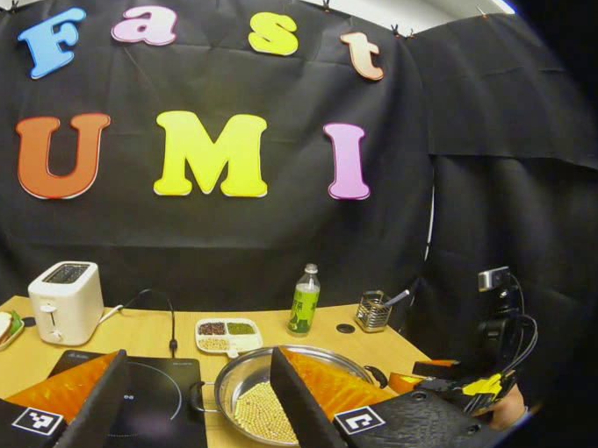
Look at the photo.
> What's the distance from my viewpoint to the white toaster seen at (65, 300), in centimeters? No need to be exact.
37 centimeters
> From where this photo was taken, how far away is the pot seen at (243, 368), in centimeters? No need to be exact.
40 centimeters
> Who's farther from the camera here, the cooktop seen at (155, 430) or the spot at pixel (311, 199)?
the spot at pixel (311, 199)
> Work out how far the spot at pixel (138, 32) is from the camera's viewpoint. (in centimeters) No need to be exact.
62 centimeters
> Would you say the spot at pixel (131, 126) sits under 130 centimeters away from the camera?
yes
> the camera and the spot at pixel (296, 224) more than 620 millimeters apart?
yes
